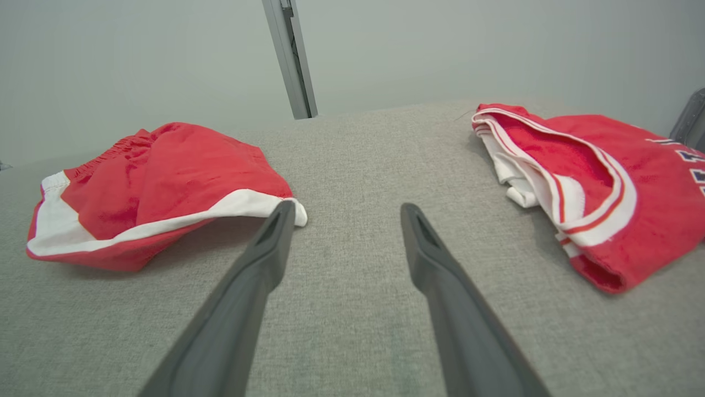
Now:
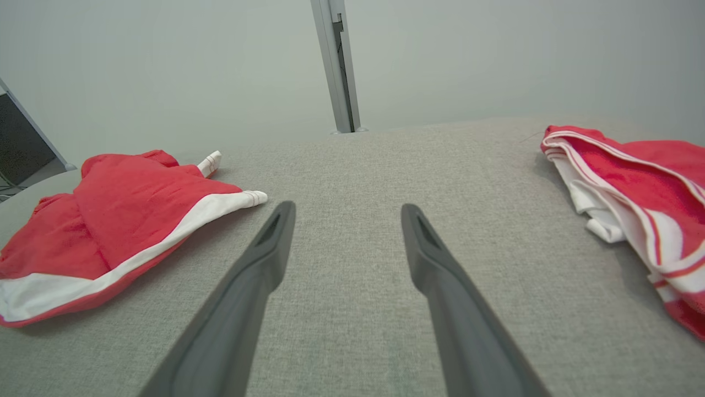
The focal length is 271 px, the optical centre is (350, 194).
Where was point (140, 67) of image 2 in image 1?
[77, 56]
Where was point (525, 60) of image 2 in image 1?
[472, 47]
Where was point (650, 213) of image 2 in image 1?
[557, 177]
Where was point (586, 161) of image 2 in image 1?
[509, 135]
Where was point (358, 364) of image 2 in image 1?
[284, 335]
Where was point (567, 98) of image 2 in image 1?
[512, 84]
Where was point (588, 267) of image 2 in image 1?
[505, 231]
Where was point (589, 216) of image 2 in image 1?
[509, 185]
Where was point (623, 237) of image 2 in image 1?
[536, 202]
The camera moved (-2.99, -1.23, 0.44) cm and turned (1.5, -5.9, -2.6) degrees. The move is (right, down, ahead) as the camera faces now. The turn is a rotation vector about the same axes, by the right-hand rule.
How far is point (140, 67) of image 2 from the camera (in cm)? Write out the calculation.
Same point in image 1: (77, 56)
Lens distortion: too large to triangulate
Estimated depth: about 67.0 cm
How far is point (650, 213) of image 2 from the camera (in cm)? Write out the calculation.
Same point in image 1: (557, 177)
Lens distortion: too large to triangulate
Estimated depth: about 16.3 cm
